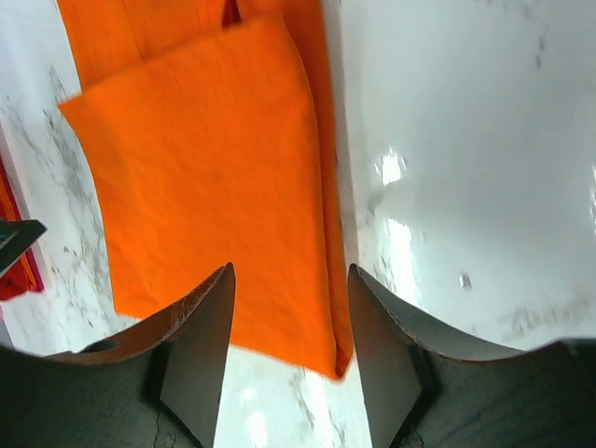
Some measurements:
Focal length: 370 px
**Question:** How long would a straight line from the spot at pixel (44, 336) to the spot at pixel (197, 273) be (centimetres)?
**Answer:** 43.6 cm

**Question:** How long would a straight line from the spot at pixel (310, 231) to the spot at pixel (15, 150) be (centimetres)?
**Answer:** 40.3 cm

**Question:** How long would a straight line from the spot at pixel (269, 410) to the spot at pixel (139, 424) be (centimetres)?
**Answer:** 24.2 cm

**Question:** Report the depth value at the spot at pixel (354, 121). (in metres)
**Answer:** 0.176 m

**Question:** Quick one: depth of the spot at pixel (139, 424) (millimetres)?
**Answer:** 62 mm

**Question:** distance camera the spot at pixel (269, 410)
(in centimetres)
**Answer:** 27.8 cm

